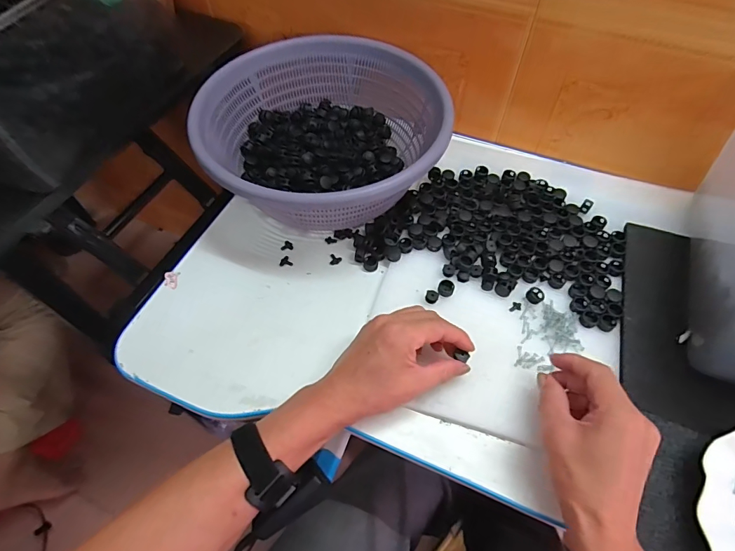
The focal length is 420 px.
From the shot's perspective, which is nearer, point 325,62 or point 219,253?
point 219,253

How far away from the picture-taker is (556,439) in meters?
0.32

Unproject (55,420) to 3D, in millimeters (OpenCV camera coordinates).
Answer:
(-653, 303, 878)

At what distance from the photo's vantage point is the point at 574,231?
492mm

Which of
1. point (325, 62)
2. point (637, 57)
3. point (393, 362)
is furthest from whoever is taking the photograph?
point (325, 62)

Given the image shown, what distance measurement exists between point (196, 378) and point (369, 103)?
1.388ft

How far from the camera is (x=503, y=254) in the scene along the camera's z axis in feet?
1.56

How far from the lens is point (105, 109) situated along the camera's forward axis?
0.46 m

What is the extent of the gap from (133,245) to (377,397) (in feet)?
4.08

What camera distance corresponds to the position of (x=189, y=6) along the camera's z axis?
0.63 meters

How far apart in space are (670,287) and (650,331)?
0.07m

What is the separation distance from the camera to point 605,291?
449 millimetres

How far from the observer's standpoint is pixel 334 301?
46.7 centimetres

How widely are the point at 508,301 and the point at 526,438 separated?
138 millimetres

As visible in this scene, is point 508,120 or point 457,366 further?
point 508,120

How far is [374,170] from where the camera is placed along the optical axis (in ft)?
1.76

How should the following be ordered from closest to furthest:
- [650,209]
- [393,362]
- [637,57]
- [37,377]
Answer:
[393,362] < [637,57] < [650,209] < [37,377]

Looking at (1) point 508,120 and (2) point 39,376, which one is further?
(2) point 39,376

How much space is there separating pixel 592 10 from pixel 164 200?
123.5 cm

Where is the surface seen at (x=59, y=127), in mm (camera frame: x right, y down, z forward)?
(-299, -144, 408)

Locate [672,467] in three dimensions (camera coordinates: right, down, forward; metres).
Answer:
(0.258, 0.163, 0.355)

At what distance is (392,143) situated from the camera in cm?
58.2

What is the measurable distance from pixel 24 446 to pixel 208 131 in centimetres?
78.7
